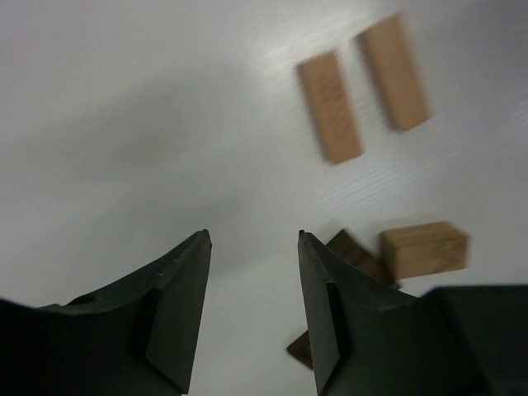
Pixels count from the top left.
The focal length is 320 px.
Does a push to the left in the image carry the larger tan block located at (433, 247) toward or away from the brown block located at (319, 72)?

Toward

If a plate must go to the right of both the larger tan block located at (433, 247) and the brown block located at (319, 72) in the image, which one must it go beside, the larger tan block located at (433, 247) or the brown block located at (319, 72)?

The larger tan block

